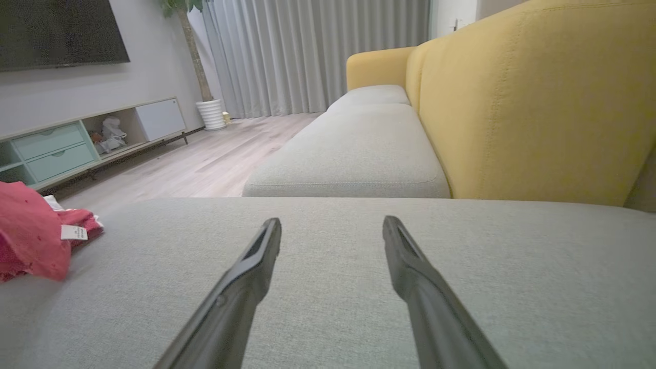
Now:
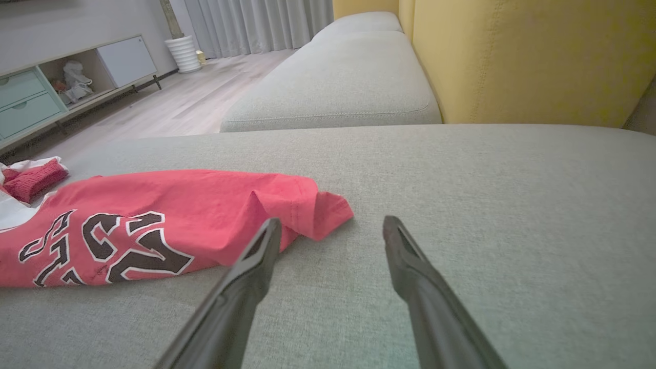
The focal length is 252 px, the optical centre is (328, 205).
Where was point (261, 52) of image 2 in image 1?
[280, 115]
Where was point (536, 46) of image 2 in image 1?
[533, 133]
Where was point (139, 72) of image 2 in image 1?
[169, 129]
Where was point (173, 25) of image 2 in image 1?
[205, 89]
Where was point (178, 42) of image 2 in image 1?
[208, 104]
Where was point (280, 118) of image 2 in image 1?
[299, 184]
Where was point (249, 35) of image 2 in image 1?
[271, 100]
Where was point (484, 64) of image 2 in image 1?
[486, 147]
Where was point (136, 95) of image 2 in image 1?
[164, 147]
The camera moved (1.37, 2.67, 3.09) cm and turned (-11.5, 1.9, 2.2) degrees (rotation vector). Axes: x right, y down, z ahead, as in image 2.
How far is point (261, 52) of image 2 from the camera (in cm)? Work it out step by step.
Same point in image 1: (280, 115)
Lens distortion: small
With the camera's turn undone = (280, 115) rotated by (11.5, -1.9, -2.2) degrees = (261, 54)
Disparity in y = 54 − 52 = 2 px, too small to triangulate
Estimated depth ≈ 354.3 cm
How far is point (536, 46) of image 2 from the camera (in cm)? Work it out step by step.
Same point in image 1: (533, 133)
Lens distortion: too large to triangulate
Estimated depth ≈ 38.4 cm
